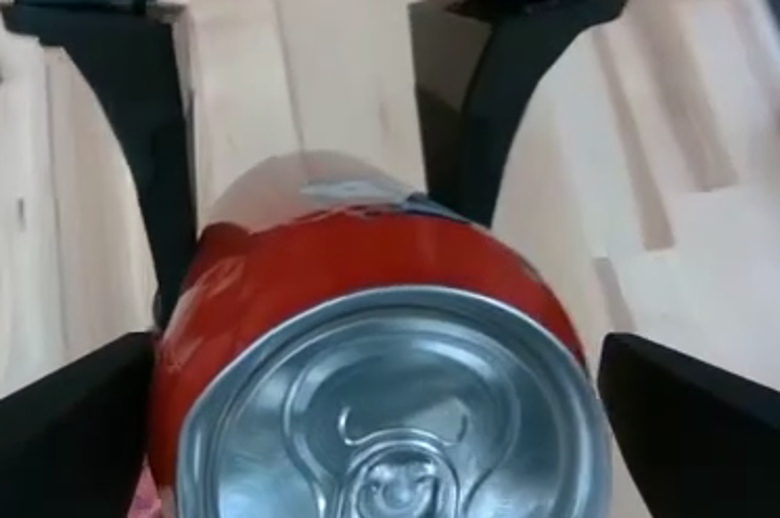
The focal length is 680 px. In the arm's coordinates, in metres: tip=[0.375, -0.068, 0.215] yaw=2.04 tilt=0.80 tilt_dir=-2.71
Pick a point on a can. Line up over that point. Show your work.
Can: at (379, 435)
Spot straight below the gripper: (380, 364)
Error right in the image ≈ -0.003 m
Error up in the image ≈ -0.015 m
Image right, in the arm's axes = (cos(yaw), sin(yaw)) = (cos(2.04), sin(2.04)) = (-0.452, 0.892)
Image up, in the arm's axes = (-sin(yaw), cos(yaw)) = (-0.892, -0.452)
Move = error right × image right + error up × image up = -0.003 × (-0.452, 0.892) + (-0.015) × (-0.892, -0.452) = (0.015, 0.004) m
New position = tip + move = (0.375, -0.068) + (0.015, 0.004) = (0.390, -0.064) m
Length of the move = √(0.015² + 0.004²) = 0.016 m
Lined up before the move (within 0.02 m)? 0.016 < 0.02, so yes
